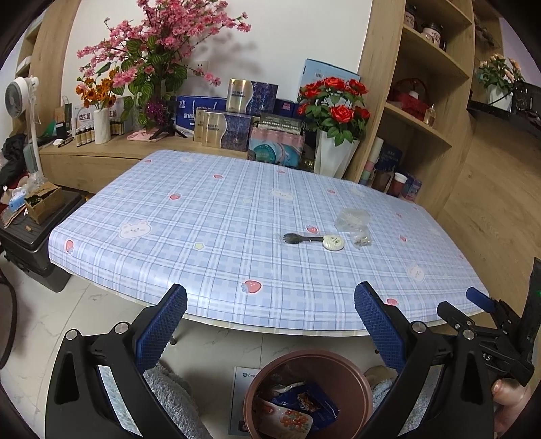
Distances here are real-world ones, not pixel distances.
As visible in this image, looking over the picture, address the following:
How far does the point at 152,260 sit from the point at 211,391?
1.679 feet

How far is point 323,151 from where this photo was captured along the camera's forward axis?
754 millimetres

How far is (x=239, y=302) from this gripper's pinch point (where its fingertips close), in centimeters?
17.1

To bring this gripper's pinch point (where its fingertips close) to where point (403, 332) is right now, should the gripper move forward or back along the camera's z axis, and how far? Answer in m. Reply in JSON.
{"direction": "back", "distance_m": 0.068}

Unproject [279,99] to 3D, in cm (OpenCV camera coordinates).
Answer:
(5.0, -57.8, 84.1)

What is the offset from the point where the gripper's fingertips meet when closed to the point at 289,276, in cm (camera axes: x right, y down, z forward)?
(3.4, 5.1, 20.1)

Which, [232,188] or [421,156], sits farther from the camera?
[421,156]

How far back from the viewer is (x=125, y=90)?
757mm

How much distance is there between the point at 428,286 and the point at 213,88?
1215 mm

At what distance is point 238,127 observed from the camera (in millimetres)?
829

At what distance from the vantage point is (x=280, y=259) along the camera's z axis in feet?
1.181

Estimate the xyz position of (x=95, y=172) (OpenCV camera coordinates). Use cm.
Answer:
(-88.8, -26.8, 76.1)

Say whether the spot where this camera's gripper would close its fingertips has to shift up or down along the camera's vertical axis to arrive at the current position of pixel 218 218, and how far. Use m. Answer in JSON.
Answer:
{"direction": "up", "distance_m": 0.047}

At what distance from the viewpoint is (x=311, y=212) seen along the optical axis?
51.2 cm

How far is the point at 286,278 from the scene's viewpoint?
1.071 feet

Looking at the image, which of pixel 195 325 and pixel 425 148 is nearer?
pixel 195 325

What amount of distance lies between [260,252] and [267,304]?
0.345 feet

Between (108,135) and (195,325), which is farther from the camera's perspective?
(108,135)

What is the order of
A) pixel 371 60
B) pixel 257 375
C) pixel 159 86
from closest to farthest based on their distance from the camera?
pixel 257 375
pixel 371 60
pixel 159 86

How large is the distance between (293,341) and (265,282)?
1.788 ft

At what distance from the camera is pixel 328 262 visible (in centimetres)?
37.4

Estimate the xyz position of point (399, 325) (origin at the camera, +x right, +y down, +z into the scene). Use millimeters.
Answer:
(54, 42, 67)

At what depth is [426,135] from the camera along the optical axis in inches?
30.91

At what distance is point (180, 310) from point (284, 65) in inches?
43.81

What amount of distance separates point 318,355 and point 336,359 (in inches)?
1.62

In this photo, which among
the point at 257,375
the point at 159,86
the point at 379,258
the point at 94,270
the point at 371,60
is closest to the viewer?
the point at 94,270

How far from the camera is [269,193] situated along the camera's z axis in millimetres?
547
